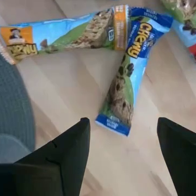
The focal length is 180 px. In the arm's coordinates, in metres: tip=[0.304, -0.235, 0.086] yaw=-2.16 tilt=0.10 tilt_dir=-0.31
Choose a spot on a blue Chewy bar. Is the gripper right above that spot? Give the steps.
Blue Chewy bar: at (125, 71)
Where the gripper would land: (123, 95)
Gap right in the image ≈ 0.001 m
Gap up in the image ≈ 0.026 m
Image right, in the arm's axes = (cos(yaw), sin(yaw)) = (cos(-2.16), sin(-2.16)) = (-0.556, -0.831)
Image up, in the arm's axes = (-sin(yaw), cos(yaw)) = (0.831, -0.556)
Move = gap right · image right + gap up · image up = 0.001 · (-0.556, -0.831) + 0.026 · (0.831, -0.556) = (0.021, -0.015) m
Target = tip + move = (0.304, -0.235) + (0.021, -0.015) = (0.325, -0.250) m
Length of the move = √(0.021² + (-0.015)²) = 0.026 m
Lined up (within 0.02 m)? 0.026 ≥ 0.02, so no
